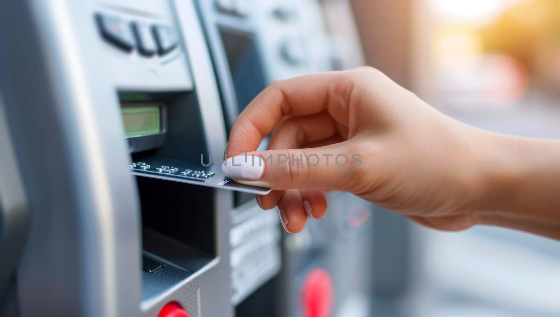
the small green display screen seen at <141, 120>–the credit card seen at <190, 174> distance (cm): 4.7
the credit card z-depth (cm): 26.2
